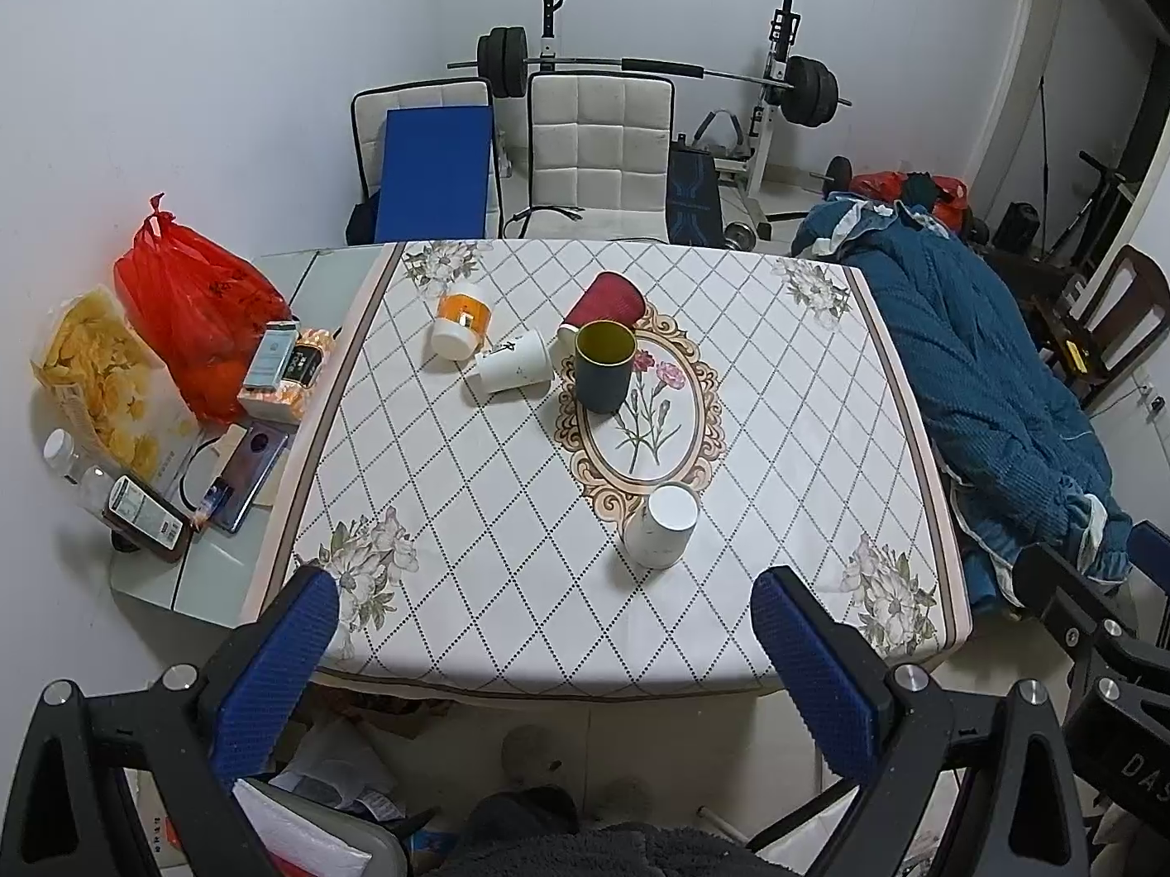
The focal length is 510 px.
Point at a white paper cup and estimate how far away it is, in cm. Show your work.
Position in the image: (518, 361)
Opposite edges: (475, 371), (547, 353)
Size in pixels = sqrt((547 - 475)**2 + (371 - 353)**2) = 74 px
Real size ~ 9.3 cm
Distance from the camera = focal length * real size / size in pixels = 510 * 9.3 / 74 = 64.1 cm
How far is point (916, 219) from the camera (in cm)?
145.2
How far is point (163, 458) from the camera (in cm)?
56.9
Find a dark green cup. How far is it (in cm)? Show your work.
Position in the image: (604, 346)
Opposite edges: (602, 412), (607, 320)
Size in pixels = sqrt((607 - 602)**2 + (412 - 320)**2) = 92 px
Real size ~ 11.4 cm
Distance from the camera = focal length * real size / size in pixels = 510 * 11.4 / 92 = 63.2 cm
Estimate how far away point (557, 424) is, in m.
0.64
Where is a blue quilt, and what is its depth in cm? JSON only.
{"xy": [958, 308], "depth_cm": 125.1}
